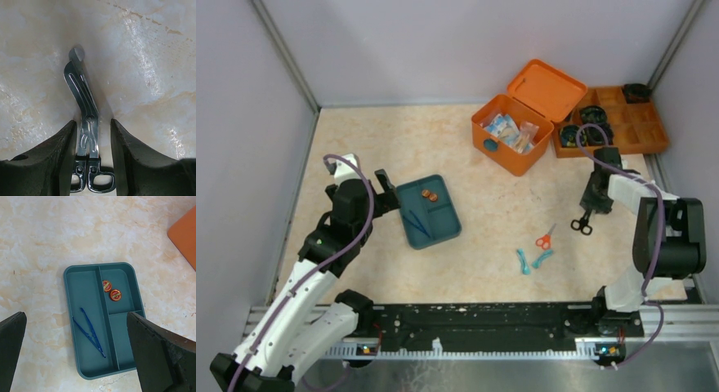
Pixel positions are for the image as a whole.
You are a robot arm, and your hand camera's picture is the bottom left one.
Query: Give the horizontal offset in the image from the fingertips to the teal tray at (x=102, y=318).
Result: 5.5 cm right
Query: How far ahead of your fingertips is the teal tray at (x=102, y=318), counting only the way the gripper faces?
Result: about 11.6 cm
